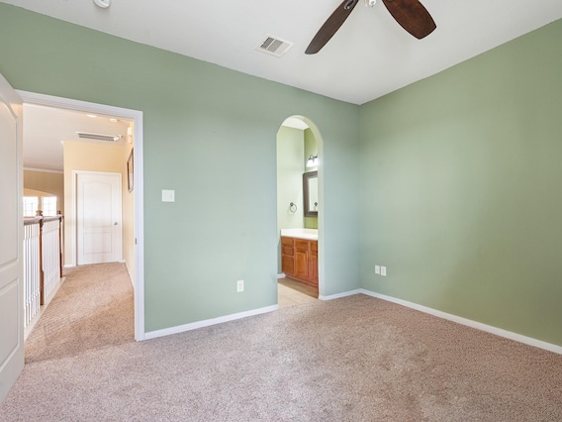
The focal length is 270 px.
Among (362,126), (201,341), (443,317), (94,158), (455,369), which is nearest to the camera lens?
(455,369)

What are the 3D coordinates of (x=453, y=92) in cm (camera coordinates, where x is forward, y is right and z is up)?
(303, 185, 127)

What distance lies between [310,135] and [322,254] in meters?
2.43

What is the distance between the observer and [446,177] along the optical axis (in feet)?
10.1

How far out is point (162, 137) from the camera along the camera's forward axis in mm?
2577

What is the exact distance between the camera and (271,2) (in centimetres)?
204

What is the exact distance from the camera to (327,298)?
12.0ft

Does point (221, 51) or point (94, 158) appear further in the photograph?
point (94, 158)

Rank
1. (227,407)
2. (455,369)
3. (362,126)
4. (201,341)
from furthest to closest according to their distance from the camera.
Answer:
(362,126) > (201,341) > (455,369) > (227,407)

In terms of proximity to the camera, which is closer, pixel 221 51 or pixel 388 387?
pixel 388 387

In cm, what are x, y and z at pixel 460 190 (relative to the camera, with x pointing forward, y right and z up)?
(297, 189, 21)

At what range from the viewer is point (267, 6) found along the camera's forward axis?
2.07 meters

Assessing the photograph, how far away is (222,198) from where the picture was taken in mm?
2906

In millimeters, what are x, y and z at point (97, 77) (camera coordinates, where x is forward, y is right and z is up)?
(2302, -1588, 1149)

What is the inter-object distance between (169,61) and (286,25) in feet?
3.90

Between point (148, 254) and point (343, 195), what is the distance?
8.53ft

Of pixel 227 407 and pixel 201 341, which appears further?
pixel 201 341

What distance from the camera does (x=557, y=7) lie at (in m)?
2.20

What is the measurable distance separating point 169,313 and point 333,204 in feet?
7.87

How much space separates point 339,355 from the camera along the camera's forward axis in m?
2.25

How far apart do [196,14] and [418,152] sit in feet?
9.03

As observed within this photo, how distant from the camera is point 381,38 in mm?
2515

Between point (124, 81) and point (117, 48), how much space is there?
0.97 ft
